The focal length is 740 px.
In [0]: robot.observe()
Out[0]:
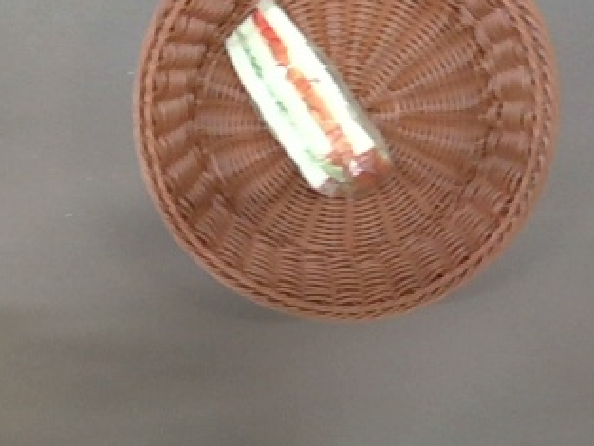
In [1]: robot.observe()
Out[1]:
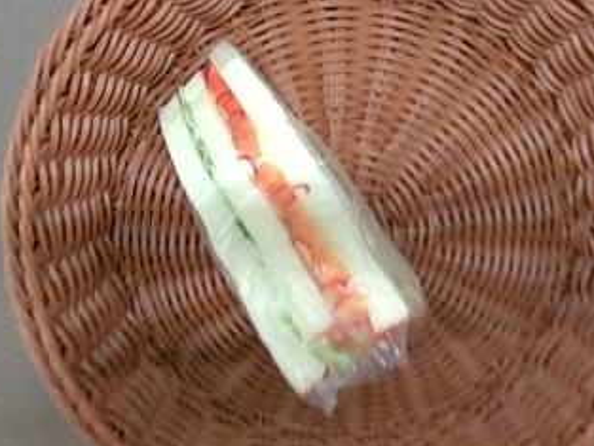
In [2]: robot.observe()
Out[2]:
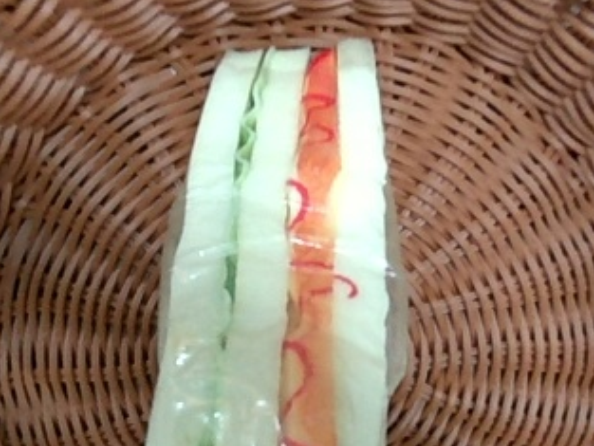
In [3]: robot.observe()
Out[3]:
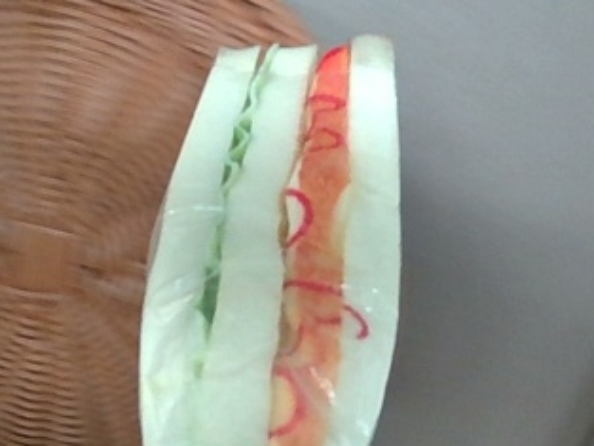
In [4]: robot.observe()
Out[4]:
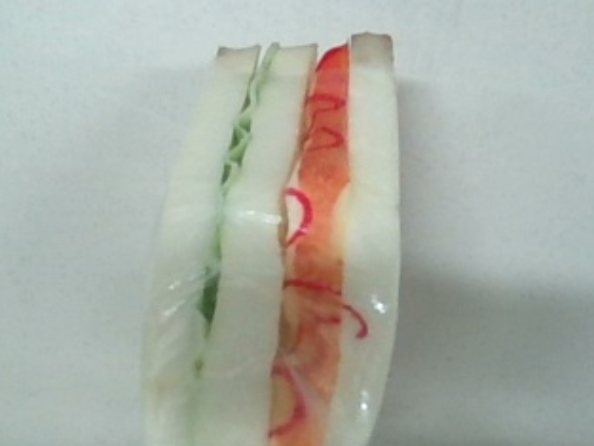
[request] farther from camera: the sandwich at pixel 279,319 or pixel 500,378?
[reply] pixel 500,378
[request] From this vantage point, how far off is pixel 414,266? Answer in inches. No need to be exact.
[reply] about 9 inches
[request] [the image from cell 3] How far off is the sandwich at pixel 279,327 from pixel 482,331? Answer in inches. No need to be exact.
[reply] about 9 inches
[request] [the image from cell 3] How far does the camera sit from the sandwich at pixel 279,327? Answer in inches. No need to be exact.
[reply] about 5 inches
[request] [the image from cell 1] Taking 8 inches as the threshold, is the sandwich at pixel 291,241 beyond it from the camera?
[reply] yes
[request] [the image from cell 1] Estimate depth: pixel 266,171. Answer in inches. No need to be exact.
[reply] about 11 inches
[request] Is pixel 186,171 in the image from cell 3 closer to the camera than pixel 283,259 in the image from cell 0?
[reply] yes
